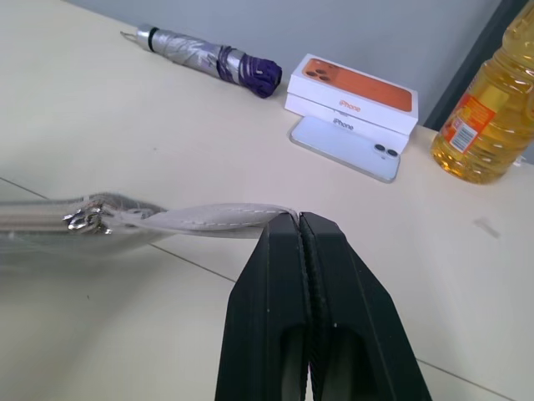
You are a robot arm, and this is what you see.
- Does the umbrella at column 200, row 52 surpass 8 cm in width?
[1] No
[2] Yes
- [1] No
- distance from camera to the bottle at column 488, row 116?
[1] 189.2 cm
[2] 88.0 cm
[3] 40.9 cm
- [3] 40.9 cm
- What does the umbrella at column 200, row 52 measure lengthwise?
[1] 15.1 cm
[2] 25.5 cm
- [2] 25.5 cm
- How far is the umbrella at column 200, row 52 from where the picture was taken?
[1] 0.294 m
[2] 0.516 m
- [2] 0.516 m
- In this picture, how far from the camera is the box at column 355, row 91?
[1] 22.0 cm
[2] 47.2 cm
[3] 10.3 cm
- [2] 47.2 cm
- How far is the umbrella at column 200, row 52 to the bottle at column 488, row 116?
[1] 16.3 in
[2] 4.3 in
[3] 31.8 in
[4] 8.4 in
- [1] 16.3 in
